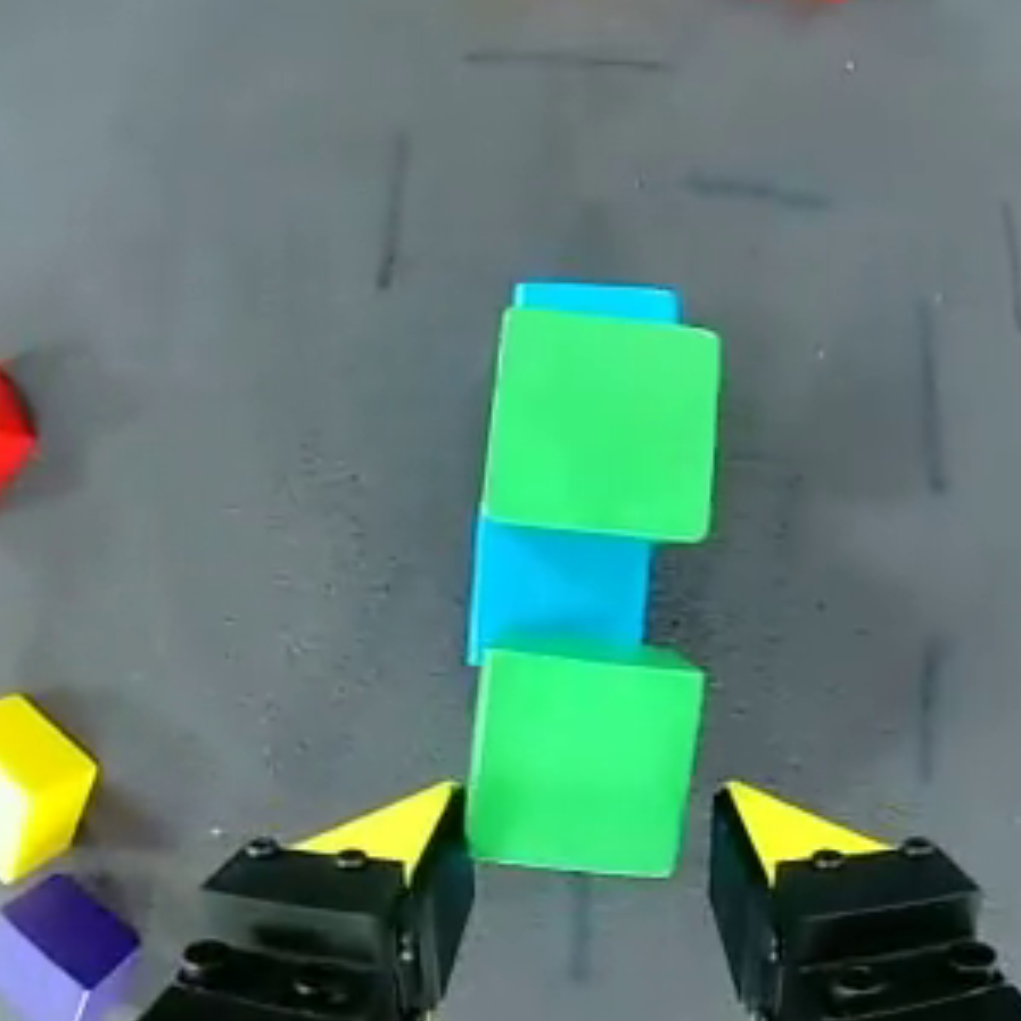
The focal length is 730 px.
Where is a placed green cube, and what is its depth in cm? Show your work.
Location: (582, 729)
Endpoints: (472, 745), (693, 768)
Size in the image = √((693 - 472)² + (768 - 745)²) = 222 px
Physical size ≈ 2.9 cm
Distance from the camera = focal length × physical size / size in the image = 730 × 2.9 / 222 = 9.5 cm
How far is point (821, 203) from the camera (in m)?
0.159
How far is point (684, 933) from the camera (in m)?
0.147
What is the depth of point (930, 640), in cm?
15.7
